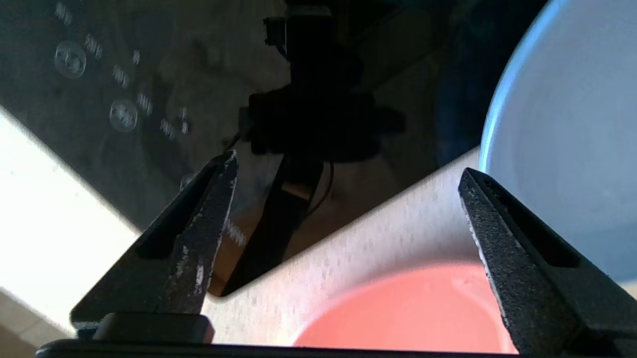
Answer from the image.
In this picture, how far from the camera is the spot at pixel (x=127, y=285) (millimetres)? No need to be exact. Don't use digits. -> Sixty-seven millimetres.
Answer this for the image: the spot at pixel (x=94, y=211) closer to the camera than the spot at pixel (x=136, y=297)? Answer yes or no. -> No.
Find the real distance, not the image one, between the spot at pixel (x=127, y=285) and the spot at pixel (x=94, y=211). (in millimetres) No need to be exact. Don't use digits. -> One hundred forty-two millimetres.
I'd like to know the distance between the spot at pixel (x=136, y=297) and the spot at pixel (x=146, y=196). (in millimetres) No need to be exact. Don't use digits. -> One hundred twenty-four millimetres.
distance from camera to the spot at pixel (x=100, y=136) (millimetres)? No need to be exact. Don't use digits. -> One hundred fifty-nine millimetres.
Give me the depth of the spot at pixel (x=548, y=114). (in millimetres) No need to be exact. Don't use digits. -> One hundred seventy millimetres.
Determine the distance from the spot at pixel (x=43, y=260) to the spot at pixel (x=100, y=136). (in millimetres) No need to be exact. Don't use digits. -> Ninety-five millimetres.
Is the spot at pixel (x=43, y=260) nearer than 300 millimetres to the camera or not? Answer yes or no. -> Yes.
